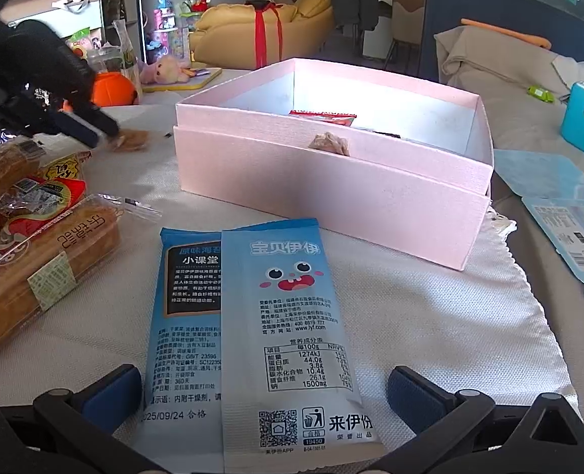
The distance from pixel (317, 361) to the pink box located at (330, 183) is 10.6 centimetres.
Measured from the camera, the pink box located at (330, 183) is 21.0 centimetres away.
Looking at pixel (32, 143) and pixel (217, 337), what sits nearer the lens is pixel (217, 337).
